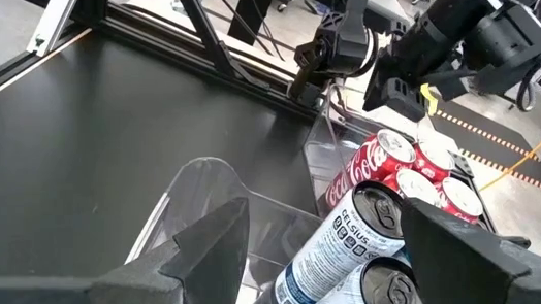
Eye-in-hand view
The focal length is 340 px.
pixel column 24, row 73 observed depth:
16.9 in
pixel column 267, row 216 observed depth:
13.0 in
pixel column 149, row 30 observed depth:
22.9 in
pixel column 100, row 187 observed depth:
14.1 in
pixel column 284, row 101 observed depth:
23.0 in
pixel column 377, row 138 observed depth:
15.5 in
